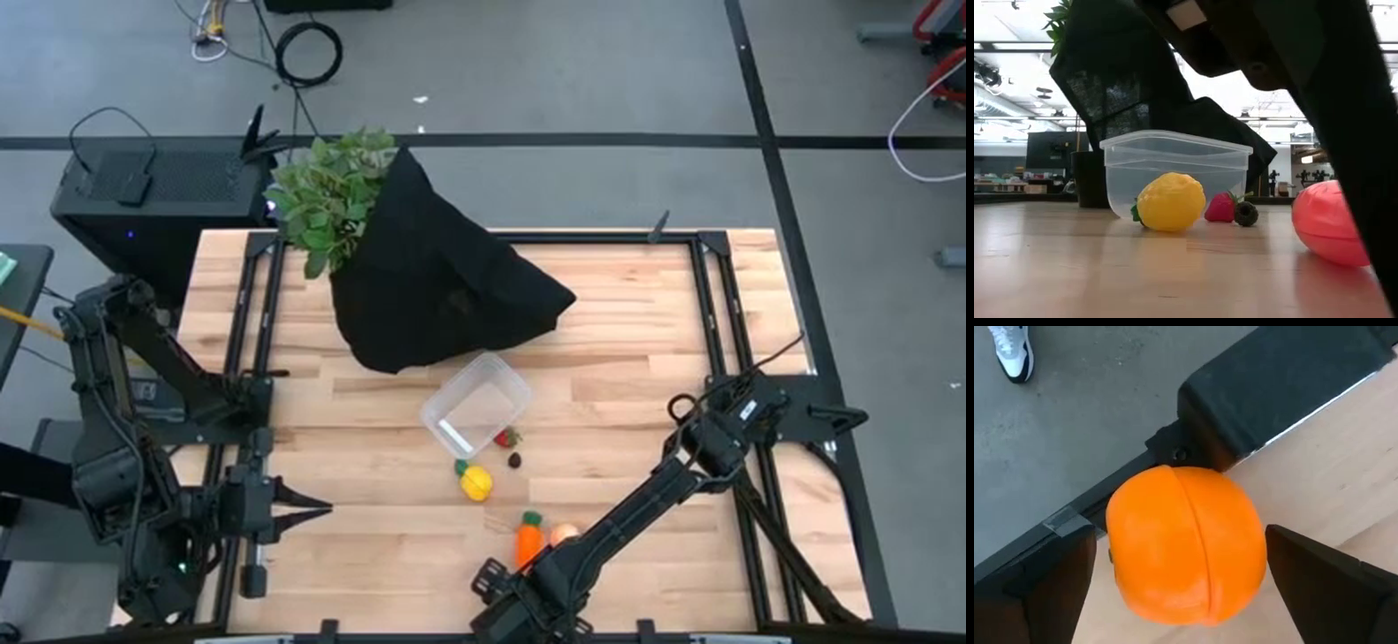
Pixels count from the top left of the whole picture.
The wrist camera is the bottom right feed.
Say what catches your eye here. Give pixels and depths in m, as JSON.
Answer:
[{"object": "orange ball", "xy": [1187, 548], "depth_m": 0.077}]

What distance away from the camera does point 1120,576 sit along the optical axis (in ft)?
0.27

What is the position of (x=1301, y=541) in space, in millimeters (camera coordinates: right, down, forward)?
(36, 18, 93)

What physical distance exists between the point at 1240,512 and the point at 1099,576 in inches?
2.93

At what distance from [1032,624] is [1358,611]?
7.3cm

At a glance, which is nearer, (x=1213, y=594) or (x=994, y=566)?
(x=1213, y=594)

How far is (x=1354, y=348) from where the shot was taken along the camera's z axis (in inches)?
2.74

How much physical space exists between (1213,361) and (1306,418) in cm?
2.6

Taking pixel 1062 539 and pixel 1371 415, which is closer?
pixel 1062 539

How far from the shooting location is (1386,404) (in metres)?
0.12

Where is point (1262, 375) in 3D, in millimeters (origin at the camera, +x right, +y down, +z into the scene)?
(17, -25, 68)

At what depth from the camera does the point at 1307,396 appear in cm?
6.9

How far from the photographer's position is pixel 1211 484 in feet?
0.29

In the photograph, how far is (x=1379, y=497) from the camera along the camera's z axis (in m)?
0.13

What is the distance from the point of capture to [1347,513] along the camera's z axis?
0.416 feet

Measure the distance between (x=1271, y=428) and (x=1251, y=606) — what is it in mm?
88

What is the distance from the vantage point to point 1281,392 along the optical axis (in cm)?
6.9

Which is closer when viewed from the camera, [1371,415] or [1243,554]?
[1243,554]
